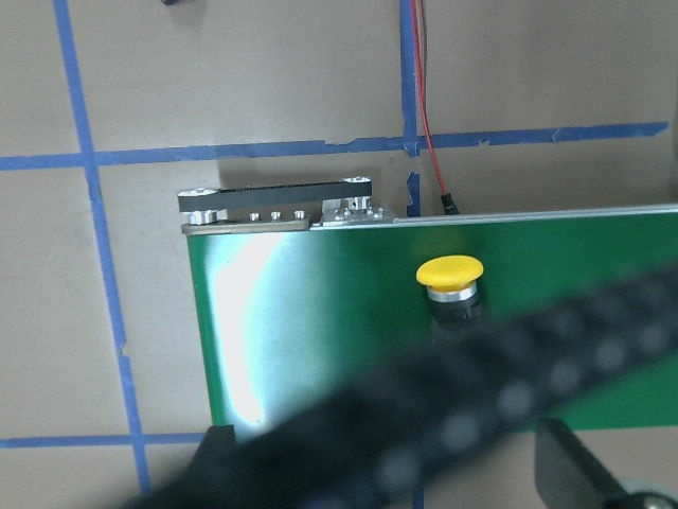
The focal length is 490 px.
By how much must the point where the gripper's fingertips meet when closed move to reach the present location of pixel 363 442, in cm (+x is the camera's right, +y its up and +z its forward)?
(-0.6, -0.1, -0.6)

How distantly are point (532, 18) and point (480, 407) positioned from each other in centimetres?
27.8

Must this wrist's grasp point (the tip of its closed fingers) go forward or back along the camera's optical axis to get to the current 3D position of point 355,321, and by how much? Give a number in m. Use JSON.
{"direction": "forward", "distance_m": 0.161}

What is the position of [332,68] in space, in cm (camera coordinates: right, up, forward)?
(-0.7, 13.4, 35.0)

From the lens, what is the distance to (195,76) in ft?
1.156

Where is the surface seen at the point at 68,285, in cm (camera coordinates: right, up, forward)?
(-21.9, -2.3, 39.3)

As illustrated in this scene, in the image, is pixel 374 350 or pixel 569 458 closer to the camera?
pixel 569 458

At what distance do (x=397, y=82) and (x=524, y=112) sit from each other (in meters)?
0.095

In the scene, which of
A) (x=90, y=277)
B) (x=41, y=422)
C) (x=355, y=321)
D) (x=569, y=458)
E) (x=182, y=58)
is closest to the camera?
(x=569, y=458)

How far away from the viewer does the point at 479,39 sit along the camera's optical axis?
1.127 feet

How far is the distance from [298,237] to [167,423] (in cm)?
22.9

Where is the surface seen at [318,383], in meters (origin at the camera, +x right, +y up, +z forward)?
(-0.016, -0.086, 0.332)

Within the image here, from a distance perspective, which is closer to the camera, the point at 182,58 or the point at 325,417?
the point at 325,417

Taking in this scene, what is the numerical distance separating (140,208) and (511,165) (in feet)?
0.924

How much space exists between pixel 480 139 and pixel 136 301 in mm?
296

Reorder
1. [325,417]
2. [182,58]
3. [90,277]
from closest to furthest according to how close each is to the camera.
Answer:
[325,417] → [182,58] → [90,277]

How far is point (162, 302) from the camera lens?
395 mm

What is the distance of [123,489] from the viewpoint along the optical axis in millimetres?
440

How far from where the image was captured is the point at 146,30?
1.132 feet

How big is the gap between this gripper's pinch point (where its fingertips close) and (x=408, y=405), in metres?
0.016

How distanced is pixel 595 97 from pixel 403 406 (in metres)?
0.295

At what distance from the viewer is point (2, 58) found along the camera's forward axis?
35.1cm

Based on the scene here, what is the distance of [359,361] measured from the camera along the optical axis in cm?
32.8

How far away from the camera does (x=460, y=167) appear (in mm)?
365

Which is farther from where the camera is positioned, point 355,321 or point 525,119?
point 525,119

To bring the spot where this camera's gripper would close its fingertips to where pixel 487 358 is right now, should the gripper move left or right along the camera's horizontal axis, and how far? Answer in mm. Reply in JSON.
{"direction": "right", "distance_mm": 51}

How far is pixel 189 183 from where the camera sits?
0.371 metres
